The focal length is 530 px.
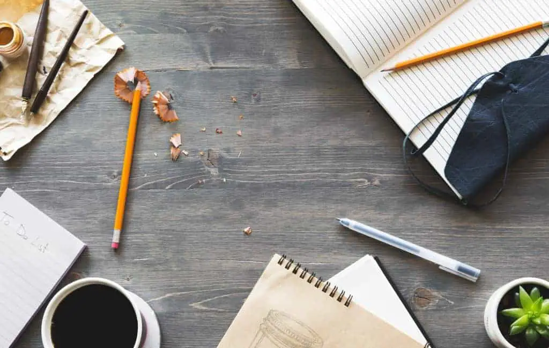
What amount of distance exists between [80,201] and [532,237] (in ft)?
2.15

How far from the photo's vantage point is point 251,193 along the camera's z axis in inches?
30.6

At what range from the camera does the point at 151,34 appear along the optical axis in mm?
814

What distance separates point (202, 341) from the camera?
75cm

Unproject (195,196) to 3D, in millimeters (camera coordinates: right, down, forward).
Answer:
(-116, 33, 781)

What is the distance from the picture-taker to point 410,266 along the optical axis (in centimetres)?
75

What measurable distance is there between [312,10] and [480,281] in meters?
0.45

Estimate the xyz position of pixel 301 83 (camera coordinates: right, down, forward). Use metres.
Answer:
(0.04, -0.14, 0.80)

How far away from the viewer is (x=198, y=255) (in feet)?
2.52

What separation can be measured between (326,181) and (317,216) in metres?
0.05

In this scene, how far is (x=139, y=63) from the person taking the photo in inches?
31.9

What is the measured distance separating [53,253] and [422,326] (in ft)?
1.75

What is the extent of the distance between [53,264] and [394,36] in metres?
0.59

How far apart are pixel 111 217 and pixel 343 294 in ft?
1.17

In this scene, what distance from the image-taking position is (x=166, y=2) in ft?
2.69

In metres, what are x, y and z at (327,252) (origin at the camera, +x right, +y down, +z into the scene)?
(0.08, 0.11, 0.76)

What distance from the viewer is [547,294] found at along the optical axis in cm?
67

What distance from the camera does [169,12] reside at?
817mm
